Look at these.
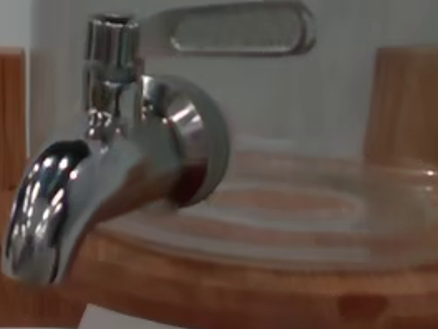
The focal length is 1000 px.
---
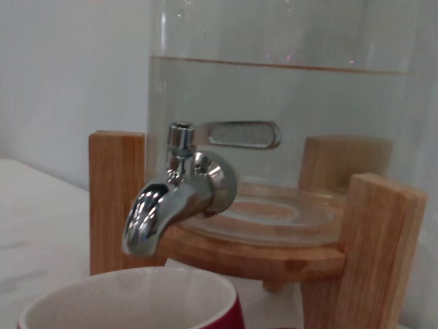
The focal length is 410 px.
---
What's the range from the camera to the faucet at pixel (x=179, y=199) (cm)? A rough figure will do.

18

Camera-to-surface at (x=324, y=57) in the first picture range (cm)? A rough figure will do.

24

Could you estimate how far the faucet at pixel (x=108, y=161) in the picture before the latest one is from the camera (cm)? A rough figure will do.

21

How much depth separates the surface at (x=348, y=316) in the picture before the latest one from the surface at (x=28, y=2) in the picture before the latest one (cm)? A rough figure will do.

28

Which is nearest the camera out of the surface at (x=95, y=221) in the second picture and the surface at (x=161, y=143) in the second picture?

surface at (x=161, y=143) in the second picture

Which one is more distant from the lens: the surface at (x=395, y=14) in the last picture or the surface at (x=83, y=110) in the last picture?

surface at (x=83, y=110) in the last picture

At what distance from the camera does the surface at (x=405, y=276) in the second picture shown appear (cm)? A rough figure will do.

19

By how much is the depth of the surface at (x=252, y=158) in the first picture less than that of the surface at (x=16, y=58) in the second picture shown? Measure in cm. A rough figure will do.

41

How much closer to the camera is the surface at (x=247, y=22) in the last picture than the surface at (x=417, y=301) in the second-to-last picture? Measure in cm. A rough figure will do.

4

